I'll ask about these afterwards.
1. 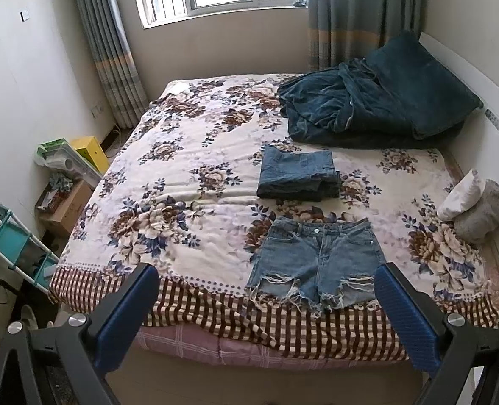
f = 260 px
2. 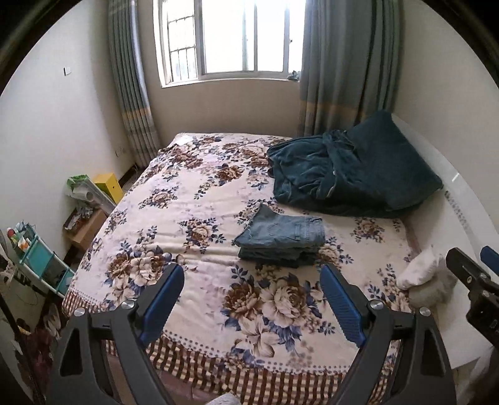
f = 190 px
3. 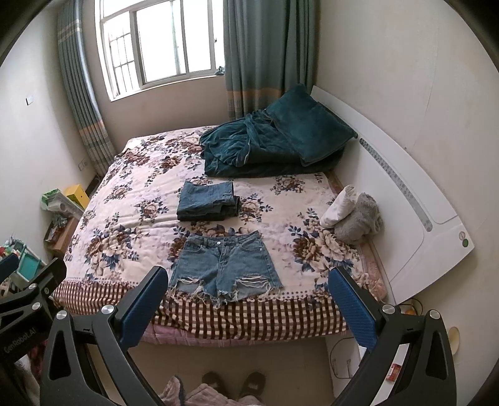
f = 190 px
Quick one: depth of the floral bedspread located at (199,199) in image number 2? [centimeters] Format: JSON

{"result_cm": 96.4}

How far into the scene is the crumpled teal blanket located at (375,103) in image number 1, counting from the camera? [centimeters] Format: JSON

{"result_cm": 104.8}

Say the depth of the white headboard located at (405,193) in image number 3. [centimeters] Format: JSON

{"result_cm": 63.5}

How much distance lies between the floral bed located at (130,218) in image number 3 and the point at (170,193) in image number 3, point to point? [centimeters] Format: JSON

{"result_cm": 27.7}

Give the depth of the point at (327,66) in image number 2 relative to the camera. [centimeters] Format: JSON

{"result_cm": 105.9}

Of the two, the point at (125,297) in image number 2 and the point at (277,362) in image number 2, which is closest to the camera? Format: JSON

{"result": "point at (277,362) in image number 2"}

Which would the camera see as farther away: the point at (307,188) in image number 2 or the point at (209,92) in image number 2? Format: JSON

{"result": "point at (209,92) in image number 2"}

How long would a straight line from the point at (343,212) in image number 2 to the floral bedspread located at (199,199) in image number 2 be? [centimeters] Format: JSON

{"result_cm": 72.9}

